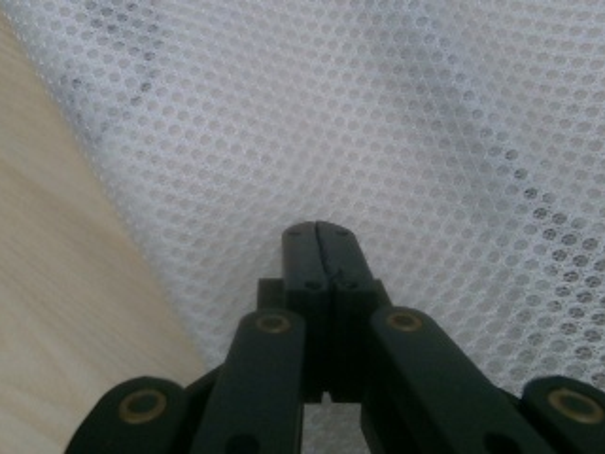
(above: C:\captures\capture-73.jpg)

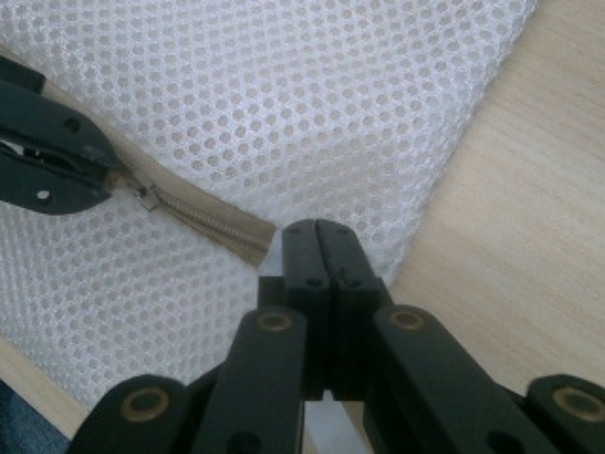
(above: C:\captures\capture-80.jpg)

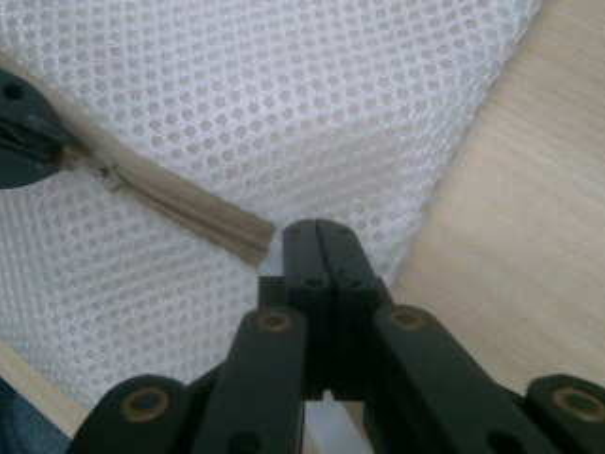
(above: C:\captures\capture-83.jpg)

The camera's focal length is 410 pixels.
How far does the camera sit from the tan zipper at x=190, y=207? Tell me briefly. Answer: Estimated at 11.6 centimetres.
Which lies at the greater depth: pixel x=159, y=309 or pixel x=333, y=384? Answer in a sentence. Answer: It would be pixel x=159, y=309.
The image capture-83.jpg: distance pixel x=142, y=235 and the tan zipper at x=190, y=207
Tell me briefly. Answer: Straight line: 1.8 centimetres.
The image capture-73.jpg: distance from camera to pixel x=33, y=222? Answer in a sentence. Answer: I'd estimate 12.4 centimetres.
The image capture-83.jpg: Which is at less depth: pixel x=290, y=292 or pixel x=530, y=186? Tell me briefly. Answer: Pixel x=290, y=292.
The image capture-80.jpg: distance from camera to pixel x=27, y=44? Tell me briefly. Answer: About 12.2 centimetres from the camera.
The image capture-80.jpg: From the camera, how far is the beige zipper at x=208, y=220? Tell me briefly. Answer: Maybe 11.5 centimetres.
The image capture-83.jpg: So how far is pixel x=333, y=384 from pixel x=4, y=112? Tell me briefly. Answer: approx 11.1 centimetres
